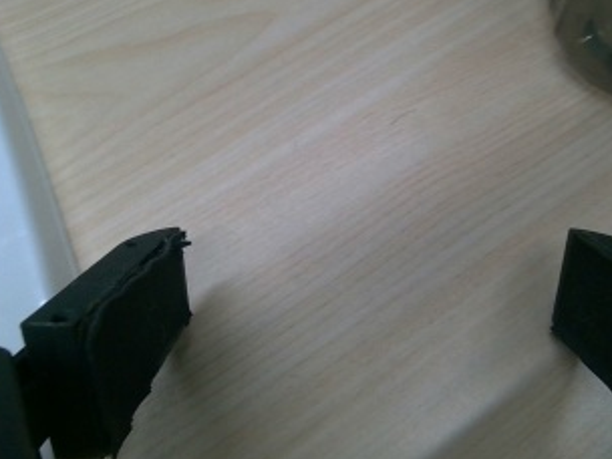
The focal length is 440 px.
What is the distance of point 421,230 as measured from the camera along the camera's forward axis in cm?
11.3

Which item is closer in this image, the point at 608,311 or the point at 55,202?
the point at 608,311

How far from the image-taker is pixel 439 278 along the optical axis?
107mm

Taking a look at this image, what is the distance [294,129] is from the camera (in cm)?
12.9

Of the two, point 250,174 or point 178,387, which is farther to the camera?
point 250,174

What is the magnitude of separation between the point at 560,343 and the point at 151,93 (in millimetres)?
134

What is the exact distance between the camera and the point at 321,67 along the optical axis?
0.138m

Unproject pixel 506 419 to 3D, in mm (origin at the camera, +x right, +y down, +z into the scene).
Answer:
(44, 42, 93)

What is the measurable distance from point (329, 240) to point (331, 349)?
0.091 feet

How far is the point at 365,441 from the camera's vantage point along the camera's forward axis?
0.094 meters

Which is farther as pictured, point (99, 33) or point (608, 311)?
point (99, 33)

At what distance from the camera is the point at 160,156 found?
0.128m

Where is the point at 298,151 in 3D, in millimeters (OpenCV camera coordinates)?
(-2, -22, 126)

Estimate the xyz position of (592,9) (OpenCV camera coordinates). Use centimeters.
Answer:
(9.7, -7.4, 14.0)

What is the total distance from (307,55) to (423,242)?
7.3cm

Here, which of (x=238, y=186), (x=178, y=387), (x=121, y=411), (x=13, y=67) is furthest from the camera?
(x=13, y=67)

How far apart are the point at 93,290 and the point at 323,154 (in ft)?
0.244

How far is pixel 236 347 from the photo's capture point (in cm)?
10.5

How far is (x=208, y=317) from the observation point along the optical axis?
108mm

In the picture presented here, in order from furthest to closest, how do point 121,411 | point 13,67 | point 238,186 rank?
point 13,67 > point 238,186 > point 121,411

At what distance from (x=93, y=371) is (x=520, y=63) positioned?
0.462 feet

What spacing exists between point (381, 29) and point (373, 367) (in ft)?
0.354

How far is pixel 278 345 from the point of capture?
0.104 meters
